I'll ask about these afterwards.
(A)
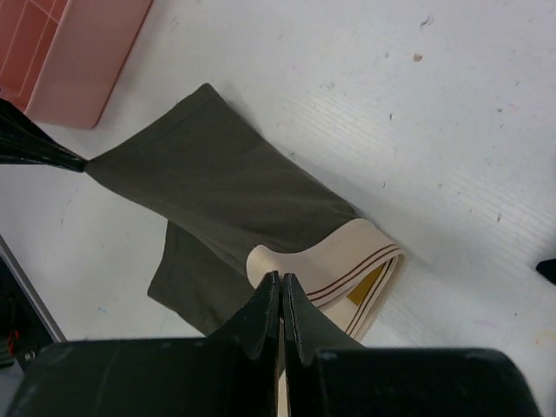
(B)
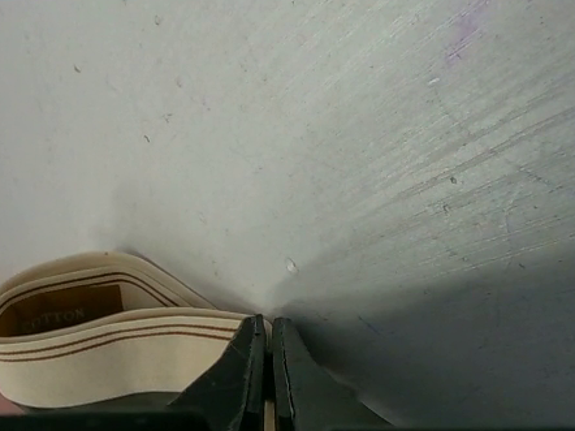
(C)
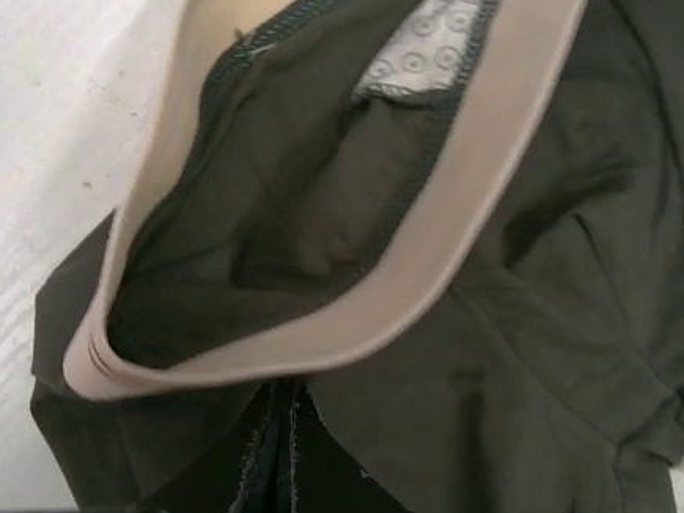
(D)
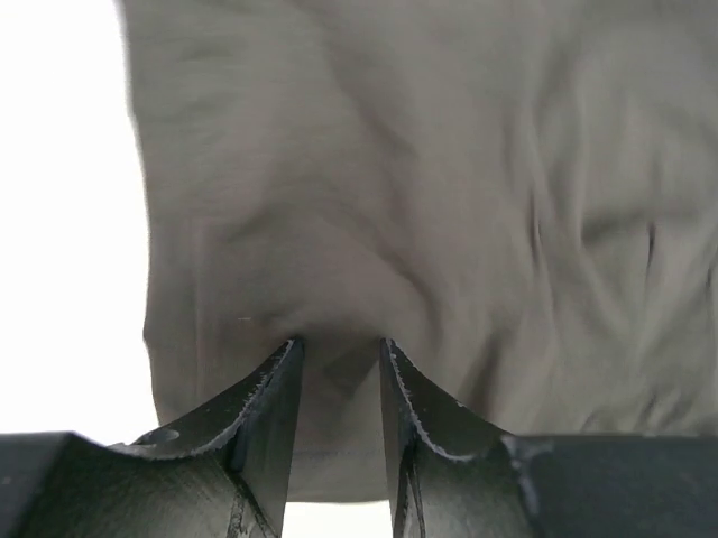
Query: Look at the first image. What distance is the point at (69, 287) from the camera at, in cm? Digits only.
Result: 45.8
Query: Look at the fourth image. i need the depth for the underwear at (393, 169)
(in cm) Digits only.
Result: 14.6
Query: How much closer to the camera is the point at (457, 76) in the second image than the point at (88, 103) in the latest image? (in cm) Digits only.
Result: 2.9
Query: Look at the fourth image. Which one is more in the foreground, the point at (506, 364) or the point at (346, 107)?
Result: point at (346, 107)
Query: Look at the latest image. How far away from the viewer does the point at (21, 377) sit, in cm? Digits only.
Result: 13.6
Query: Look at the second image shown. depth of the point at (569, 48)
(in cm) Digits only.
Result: 8.1
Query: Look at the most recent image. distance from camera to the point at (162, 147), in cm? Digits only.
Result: 13.0
